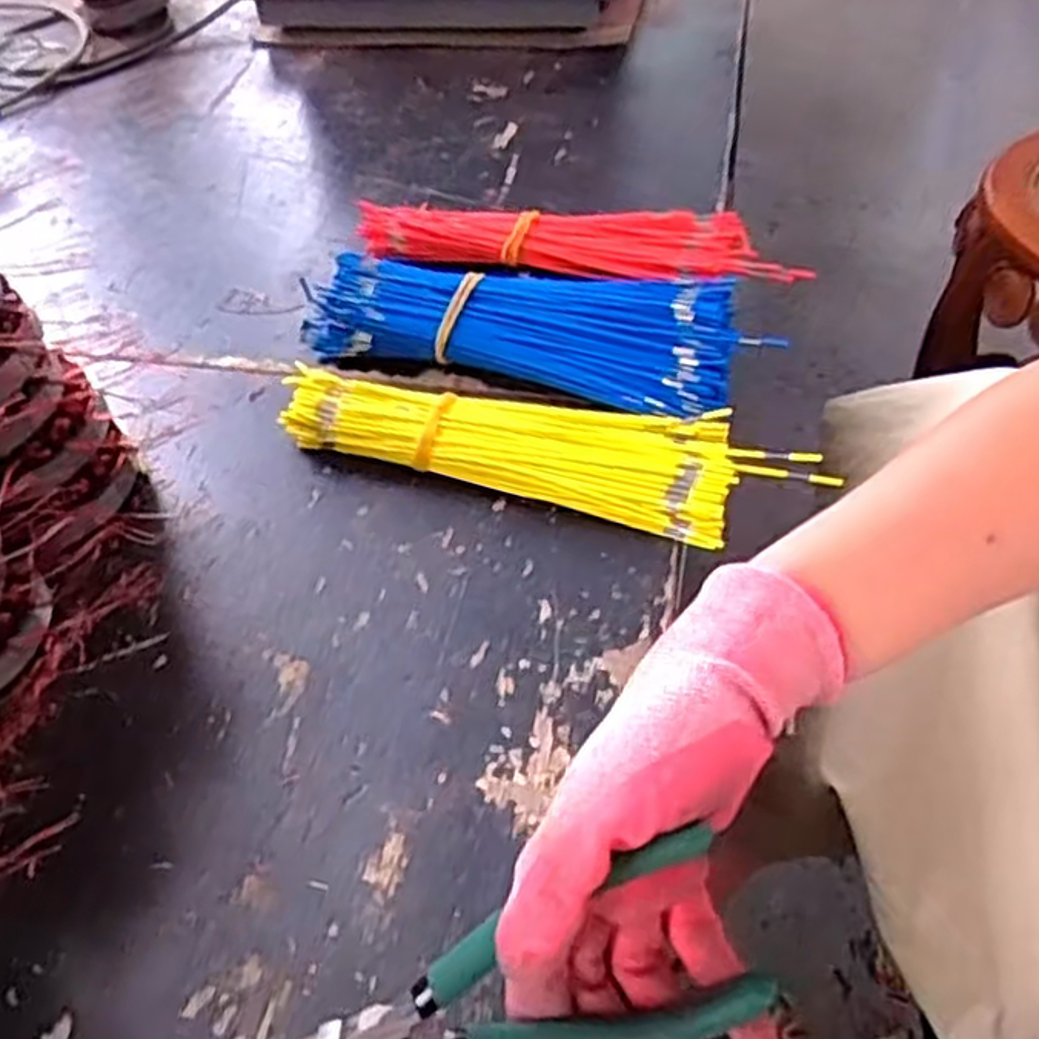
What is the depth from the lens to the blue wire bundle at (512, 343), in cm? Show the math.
Opposite edges: (306, 303), (781, 340)
Actual span across the view ≈ 27.7 cm
Span in the image = √((781 − 306)² + (340 − 303)²) = 476 px
Focal length ≈ 1030 px
Depth = focal length × actual span ÷ span in the image = 1030 × 27.7 ÷ 476 = 59.9 cm
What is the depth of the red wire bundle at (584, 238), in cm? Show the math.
Opposite edges: (358, 238), (752, 246)
Actual span across the view ≈ 25.3 cm
Span in the image = √((752 − 358)² + (246 − 238)²) = 394 px
Depth = focal length × actual span ÷ span in the image = 1030 × 25.3 ÷ 394 = 66.1 cm
